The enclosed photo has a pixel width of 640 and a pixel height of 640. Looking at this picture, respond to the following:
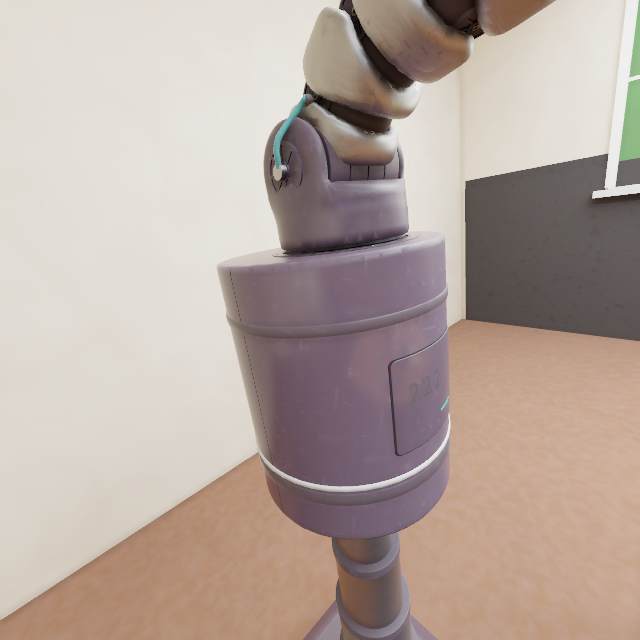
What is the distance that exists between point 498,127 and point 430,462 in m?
3.45

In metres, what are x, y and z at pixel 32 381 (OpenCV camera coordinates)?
(-1.082, 0.231, 1.189)

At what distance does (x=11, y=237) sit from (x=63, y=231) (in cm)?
14.8

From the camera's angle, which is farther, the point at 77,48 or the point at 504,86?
the point at 504,86

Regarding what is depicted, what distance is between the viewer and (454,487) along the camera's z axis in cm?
149.7

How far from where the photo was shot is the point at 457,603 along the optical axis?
106.2 centimetres

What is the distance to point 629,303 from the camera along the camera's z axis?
255.0cm

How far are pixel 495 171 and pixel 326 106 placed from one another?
3.35 meters

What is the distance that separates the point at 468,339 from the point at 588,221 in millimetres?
1339

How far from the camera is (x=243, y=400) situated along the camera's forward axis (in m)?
1.82

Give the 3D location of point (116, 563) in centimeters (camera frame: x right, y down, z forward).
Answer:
(-88.2, 105.6, 137.0)

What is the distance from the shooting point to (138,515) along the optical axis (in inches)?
59.38

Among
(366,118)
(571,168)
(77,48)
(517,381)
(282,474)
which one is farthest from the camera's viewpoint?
(571,168)

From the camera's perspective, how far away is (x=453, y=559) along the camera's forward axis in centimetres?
119.5

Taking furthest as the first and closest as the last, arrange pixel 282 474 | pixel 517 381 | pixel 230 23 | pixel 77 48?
pixel 517 381 → pixel 230 23 → pixel 77 48 → pixel 282 474

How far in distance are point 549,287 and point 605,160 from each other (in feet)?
3.44

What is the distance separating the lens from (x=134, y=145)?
131.0cm

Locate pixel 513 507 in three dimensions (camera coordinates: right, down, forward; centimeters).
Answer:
(83.3, 80.7, 136.0)

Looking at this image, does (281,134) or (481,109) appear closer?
(281,134)

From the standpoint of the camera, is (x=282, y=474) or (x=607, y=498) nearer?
(x=282, y=474)

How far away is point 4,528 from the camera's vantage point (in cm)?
118.8

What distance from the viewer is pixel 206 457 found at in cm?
170.8

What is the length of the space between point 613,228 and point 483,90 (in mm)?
1627
